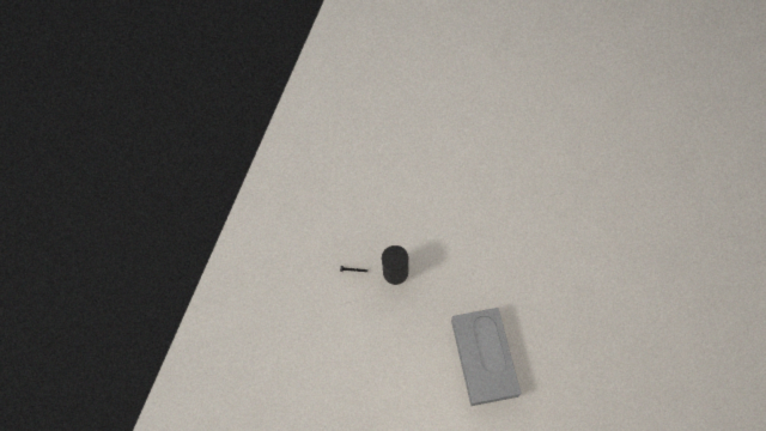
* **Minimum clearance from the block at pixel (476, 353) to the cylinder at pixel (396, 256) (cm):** 7.0
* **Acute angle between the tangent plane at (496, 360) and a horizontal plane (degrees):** 0
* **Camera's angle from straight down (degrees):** 24
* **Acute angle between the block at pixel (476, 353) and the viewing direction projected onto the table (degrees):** 6
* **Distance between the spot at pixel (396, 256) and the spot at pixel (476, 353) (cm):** 13.4
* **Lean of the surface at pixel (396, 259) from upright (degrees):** 90
